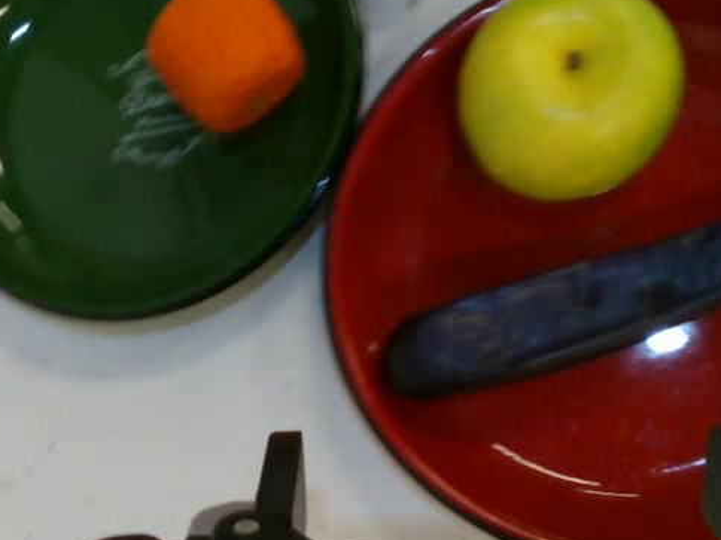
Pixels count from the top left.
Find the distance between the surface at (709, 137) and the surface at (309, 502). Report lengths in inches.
around 9.1 inches

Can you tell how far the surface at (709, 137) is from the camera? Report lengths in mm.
around 391 millimeters

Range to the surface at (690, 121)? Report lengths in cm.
around 39.4 centimeters

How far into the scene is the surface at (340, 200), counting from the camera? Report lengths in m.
around 0.384 meters

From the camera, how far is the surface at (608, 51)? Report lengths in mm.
around 340 millimeters

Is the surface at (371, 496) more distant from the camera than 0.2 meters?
yes

